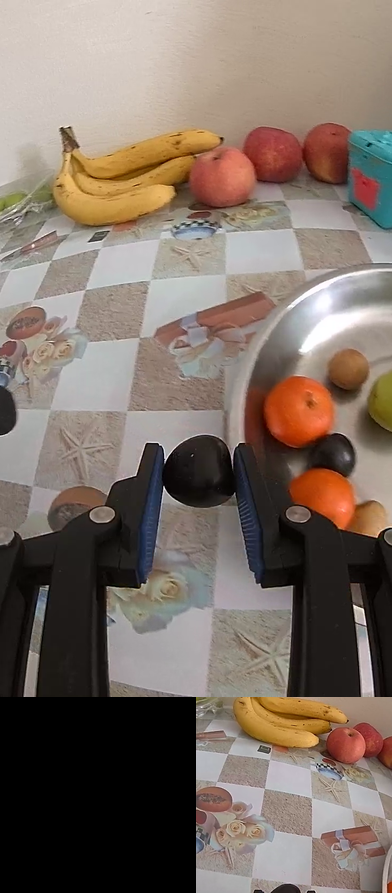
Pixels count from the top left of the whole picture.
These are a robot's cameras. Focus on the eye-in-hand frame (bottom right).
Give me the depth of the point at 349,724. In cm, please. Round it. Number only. 46
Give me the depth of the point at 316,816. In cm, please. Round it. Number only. 26
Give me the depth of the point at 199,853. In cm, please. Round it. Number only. 19
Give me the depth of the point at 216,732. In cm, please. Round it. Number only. 34
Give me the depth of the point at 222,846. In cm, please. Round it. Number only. 20
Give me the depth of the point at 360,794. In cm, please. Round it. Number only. 32
